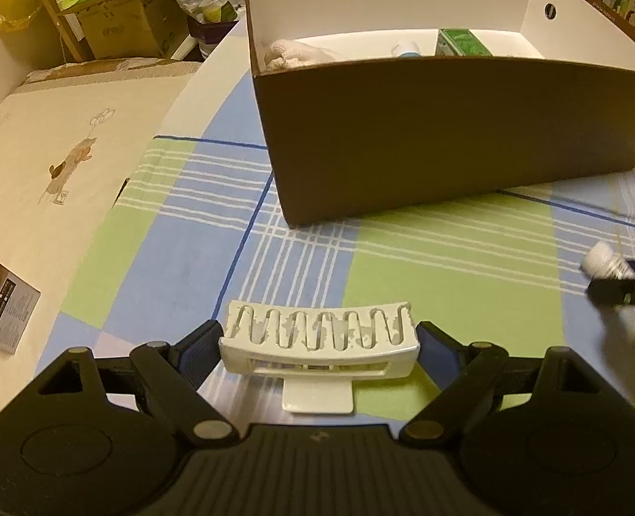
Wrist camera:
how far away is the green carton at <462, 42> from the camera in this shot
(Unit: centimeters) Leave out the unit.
24.4
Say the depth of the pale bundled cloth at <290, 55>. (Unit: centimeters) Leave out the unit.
24.2
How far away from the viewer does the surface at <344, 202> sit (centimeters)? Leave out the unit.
22.2
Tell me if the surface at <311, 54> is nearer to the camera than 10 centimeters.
no
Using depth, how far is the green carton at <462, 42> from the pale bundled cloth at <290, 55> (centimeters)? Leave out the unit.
14.3
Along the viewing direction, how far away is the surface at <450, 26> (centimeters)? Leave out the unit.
34.6
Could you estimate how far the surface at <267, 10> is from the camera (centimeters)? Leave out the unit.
30.6
